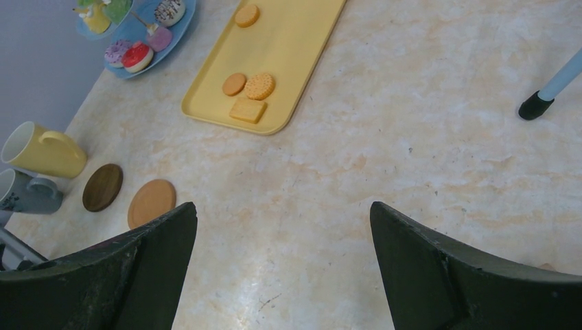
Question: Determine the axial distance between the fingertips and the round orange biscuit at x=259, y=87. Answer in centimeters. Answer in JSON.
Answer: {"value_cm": 30.1}

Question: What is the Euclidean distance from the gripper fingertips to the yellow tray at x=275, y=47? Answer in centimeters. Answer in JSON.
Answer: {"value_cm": 40.5}

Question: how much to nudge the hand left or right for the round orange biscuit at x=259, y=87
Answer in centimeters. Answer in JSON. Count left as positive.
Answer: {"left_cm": 4.3}

